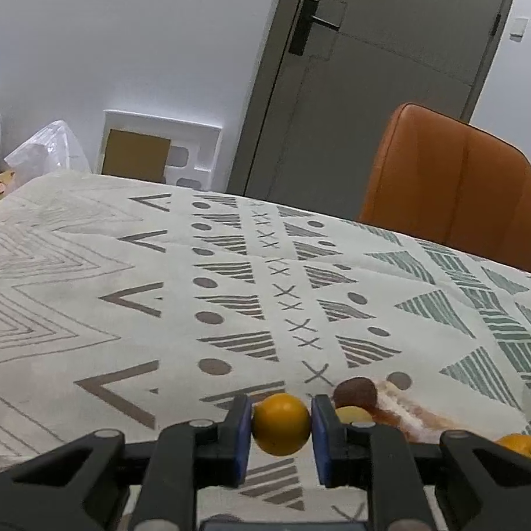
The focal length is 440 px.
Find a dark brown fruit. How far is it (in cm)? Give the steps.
Pixel: (357, 392)
Edge pixels: (334, 390), (376, 394)
Size in the image = sqrt((376 - 334)^2 + (394 - 390)^2) = 42 px
Actual size: about 2.5 cm
Depth = focal length * actual size / size in the image = 440 * 2.5 / 42 = 26.2 cm
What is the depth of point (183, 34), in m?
1.31
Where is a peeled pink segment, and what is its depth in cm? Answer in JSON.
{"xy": [415, 421], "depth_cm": 23.6}
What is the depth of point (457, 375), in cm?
30.4
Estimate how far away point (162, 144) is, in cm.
148.4
